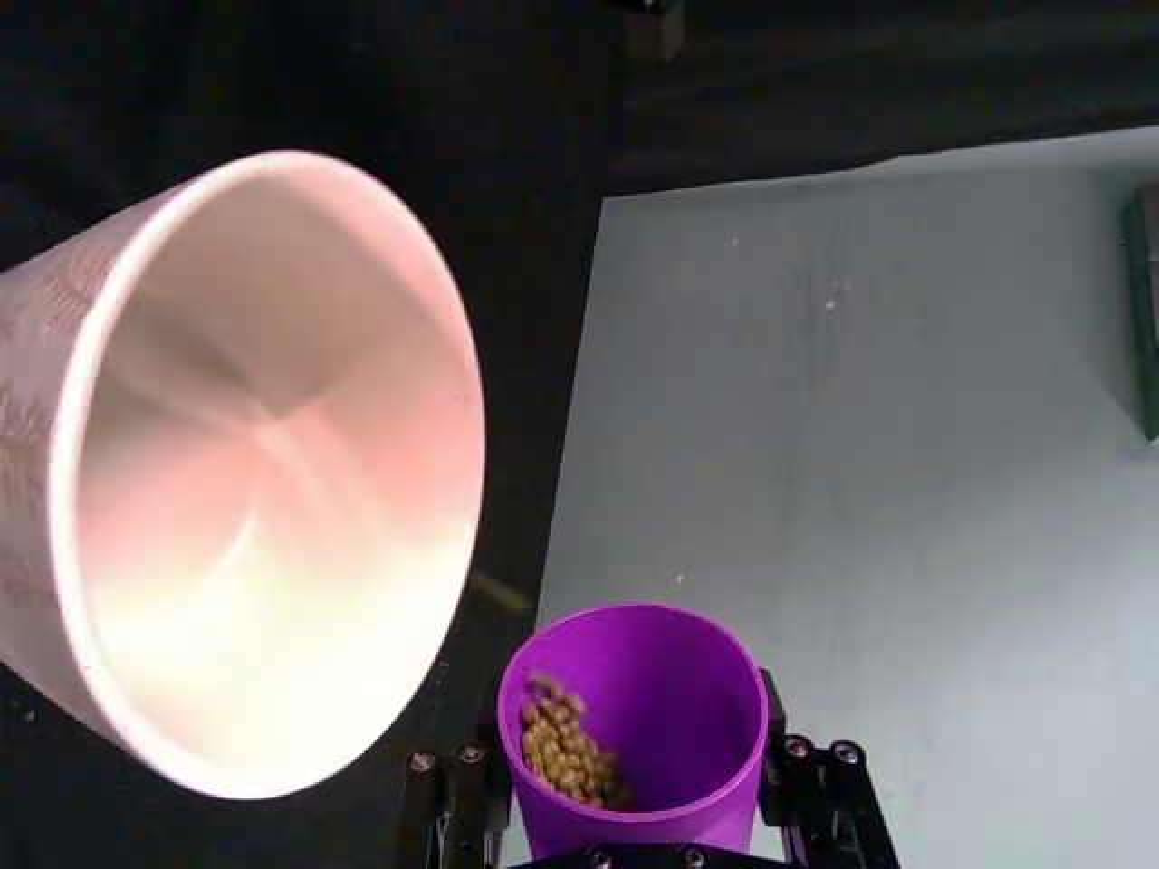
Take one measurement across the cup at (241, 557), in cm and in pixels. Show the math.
Physical size ≈ 11.2 cm
Opposite edges: (241, 160), (241, 797)
Size in pixels = 797 - 160 = 637 px
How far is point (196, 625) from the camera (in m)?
0.183
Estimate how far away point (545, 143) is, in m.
0.498
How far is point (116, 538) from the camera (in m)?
0.179
